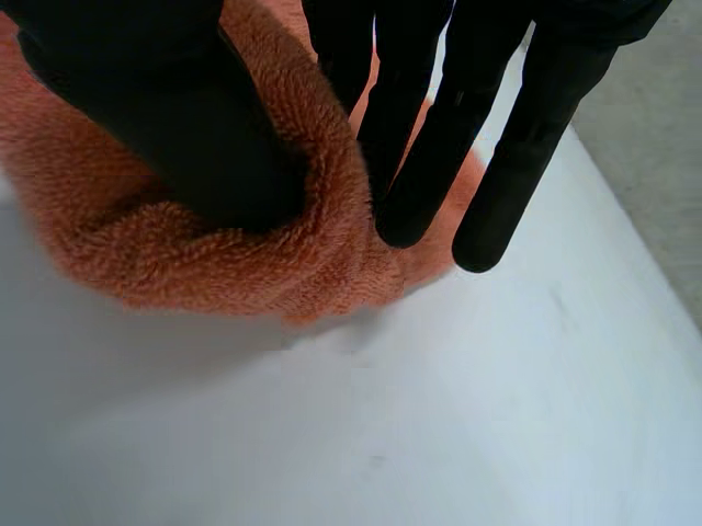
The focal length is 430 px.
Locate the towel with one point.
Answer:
(196, 264)

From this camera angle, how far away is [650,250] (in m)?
0.593

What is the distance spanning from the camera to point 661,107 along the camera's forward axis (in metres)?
0.542

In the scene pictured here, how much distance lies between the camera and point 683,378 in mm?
429

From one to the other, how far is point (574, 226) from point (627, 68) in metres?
0.301

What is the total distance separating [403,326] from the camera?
0.197m

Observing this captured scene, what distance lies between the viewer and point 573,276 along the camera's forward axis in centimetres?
34.1

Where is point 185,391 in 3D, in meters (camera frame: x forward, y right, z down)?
(0.141, -0.053, 0.043)

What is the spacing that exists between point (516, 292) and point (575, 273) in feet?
0.368

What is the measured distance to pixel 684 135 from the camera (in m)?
0.535

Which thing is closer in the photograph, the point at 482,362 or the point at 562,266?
the point at 482,362

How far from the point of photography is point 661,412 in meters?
0.344

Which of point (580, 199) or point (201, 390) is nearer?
point (201, 390)

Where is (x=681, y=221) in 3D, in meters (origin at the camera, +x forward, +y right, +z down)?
(0.564, 0.441, -0.050)

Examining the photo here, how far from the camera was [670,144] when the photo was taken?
21.53 inches

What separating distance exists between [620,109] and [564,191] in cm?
23.7

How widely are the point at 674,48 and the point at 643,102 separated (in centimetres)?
6.4

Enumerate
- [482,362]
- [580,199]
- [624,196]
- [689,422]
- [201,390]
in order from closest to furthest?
1. [201,390]
2. [482,362]
3. [689,422]
4. [580,199]
5. [624,196]
